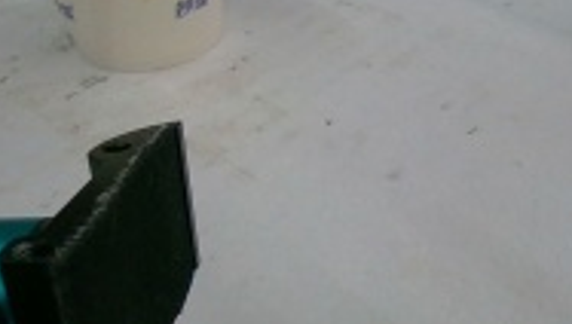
Q1. Next: depth of the point at (252, 29) minus depth of the point at (10, 282). Use cm. Number only.
A1. 18

Q2. Next: depth of the point at (490, 59) minus depth of the point at (243, 258). Use cm. Number only.
A2. 6

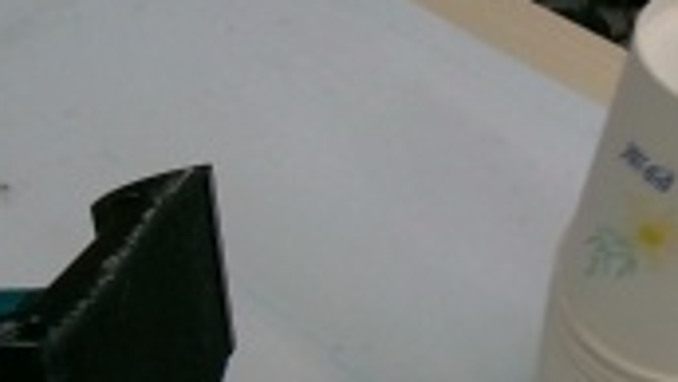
Q3. Next: depth of the point at (72, 88) minus depth of the point at (482, 380). Use cm. Number only.
A3. 15

